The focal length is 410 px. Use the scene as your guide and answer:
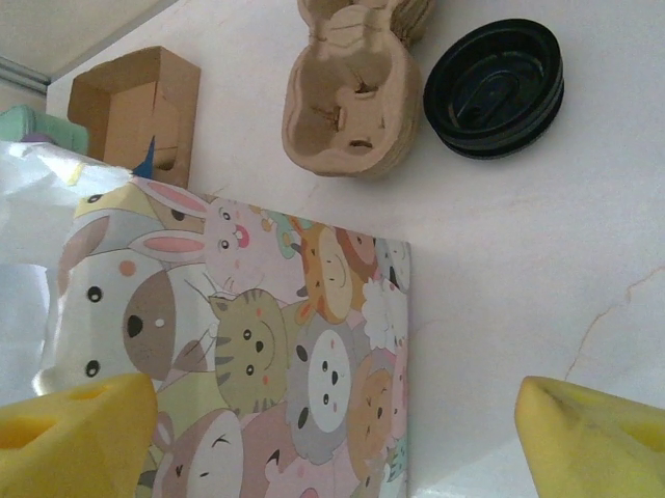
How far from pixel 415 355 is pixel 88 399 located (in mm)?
281

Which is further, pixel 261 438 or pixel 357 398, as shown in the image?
pixel 357 398

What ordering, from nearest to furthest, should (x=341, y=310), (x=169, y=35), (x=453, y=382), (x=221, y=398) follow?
(x=221, y=398)
(x=341, y=310)
(x=453, y=382)
(x=169, y=35)

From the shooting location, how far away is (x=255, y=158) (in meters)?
0.446

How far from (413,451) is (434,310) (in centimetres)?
11.3

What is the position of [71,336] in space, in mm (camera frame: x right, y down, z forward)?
(-79, 27, 123)

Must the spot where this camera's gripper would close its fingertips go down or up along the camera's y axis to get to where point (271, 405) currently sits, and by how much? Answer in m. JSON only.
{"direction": "down", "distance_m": 0.039}

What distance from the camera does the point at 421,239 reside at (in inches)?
13.18

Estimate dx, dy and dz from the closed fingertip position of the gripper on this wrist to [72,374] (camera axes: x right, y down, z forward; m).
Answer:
(-0.079, 0.004, 0.027)

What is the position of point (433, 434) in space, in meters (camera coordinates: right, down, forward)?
(0.080, 0.143, 0.314)

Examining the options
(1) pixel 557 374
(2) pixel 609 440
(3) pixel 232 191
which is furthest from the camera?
(3) pixel 232 191

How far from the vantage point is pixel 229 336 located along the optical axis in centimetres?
17.5

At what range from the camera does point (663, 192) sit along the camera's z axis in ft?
0.828

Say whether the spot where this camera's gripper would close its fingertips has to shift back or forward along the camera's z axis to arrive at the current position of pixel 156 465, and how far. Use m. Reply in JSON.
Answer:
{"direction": "forward", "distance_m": 0.043}

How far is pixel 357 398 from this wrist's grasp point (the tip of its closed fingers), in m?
0.172

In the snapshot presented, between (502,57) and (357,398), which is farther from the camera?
(502,57)

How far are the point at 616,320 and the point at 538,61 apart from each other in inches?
6.97

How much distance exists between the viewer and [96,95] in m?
0.595

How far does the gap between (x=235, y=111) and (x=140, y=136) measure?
18.0 cm

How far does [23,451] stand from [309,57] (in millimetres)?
322

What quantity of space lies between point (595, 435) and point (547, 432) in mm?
16

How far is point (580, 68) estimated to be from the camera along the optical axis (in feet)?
0.933

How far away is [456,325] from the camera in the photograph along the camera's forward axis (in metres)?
0.313

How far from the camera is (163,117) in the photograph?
0.539 metres

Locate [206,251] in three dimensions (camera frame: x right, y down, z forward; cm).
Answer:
(-5.2, 0.1, 17.2)

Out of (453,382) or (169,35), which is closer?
(453,382)

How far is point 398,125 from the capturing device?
10.91 inches
